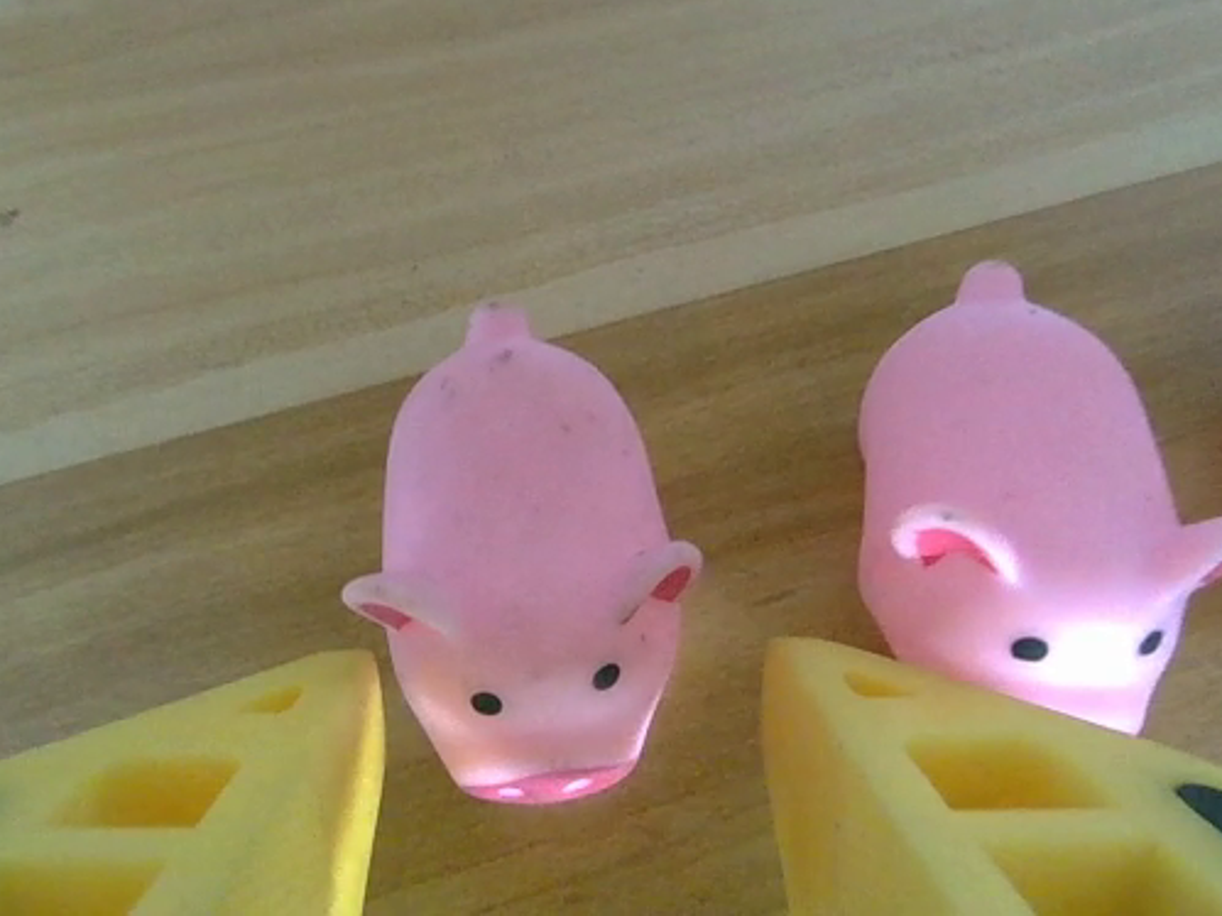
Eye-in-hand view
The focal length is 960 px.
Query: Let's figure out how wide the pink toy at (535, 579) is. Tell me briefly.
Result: Width-wise, the pink toy at (535, 579) comes in at 1.2 in.
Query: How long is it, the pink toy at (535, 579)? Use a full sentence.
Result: The maximum extent of the pink toy at (535, 579) is roughly 1.7 in.
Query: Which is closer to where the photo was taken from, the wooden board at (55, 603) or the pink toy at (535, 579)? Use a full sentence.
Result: Between the wooden board at (55, 603) and the pink toy at (535, 579), the one closer to the camera is the pink toy.
